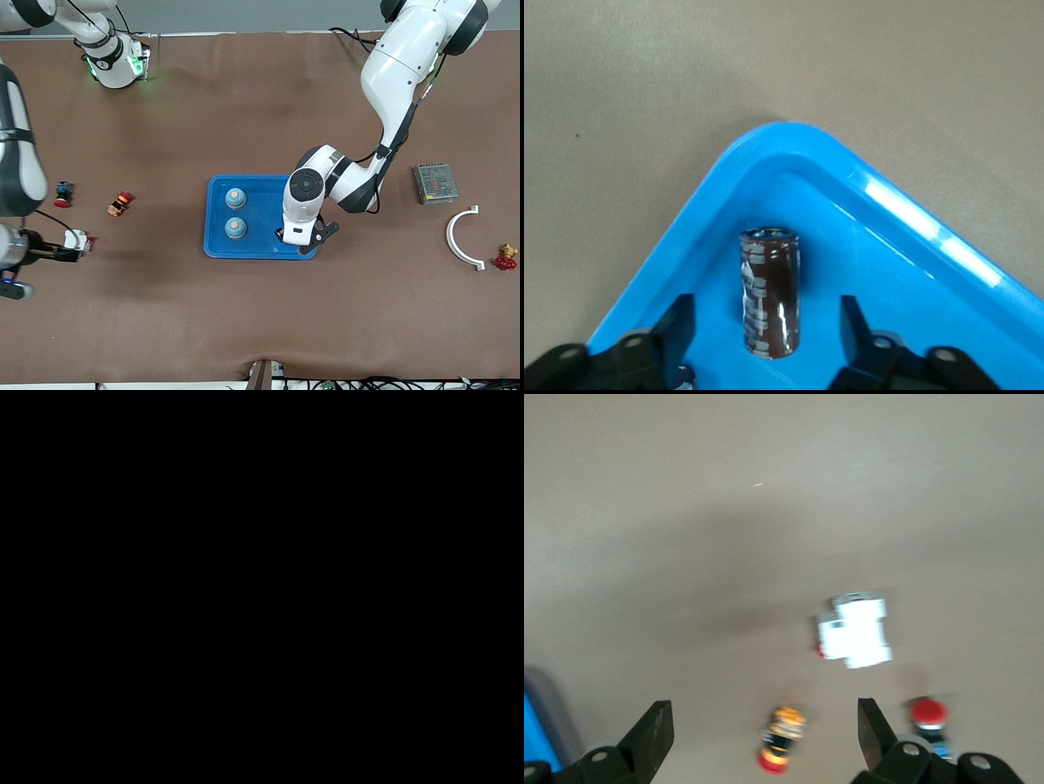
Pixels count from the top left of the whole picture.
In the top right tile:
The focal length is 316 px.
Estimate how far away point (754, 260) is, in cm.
15.3
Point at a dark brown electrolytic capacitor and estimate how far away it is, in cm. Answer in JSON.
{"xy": [769, 303], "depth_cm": 15.5}
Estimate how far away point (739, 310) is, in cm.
18.1
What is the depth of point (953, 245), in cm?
14.4
